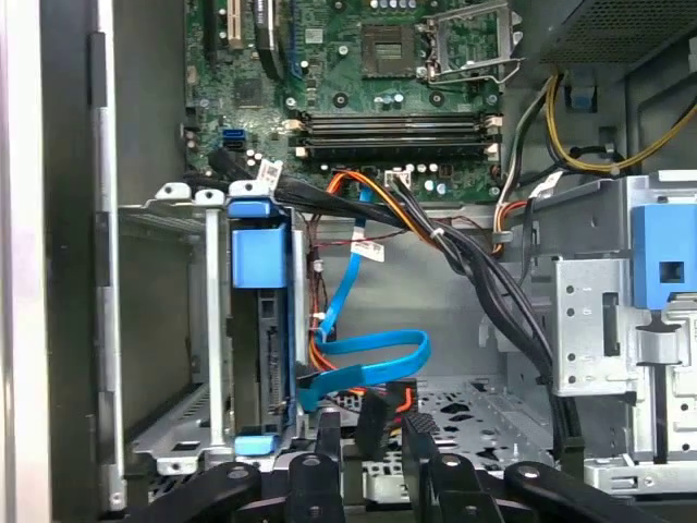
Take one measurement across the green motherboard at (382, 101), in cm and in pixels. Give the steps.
Real span ≈ 24.3 cm
Edge pixels: (187, 101), (500, 101)
Apparent span = 500 - 187 = 313 px
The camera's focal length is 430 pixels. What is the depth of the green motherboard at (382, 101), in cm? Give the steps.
Distance = focal length · real span / apparent span = 430 · 24.3 / 313 = 33.4 cm
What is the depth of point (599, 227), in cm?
21.3
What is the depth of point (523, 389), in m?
0.31
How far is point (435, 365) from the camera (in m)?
0.35
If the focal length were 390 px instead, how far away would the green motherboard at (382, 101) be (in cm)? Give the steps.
Distance = focal length · real span / apparent span = 390 · 24.3 / 313 = 30.3 cm
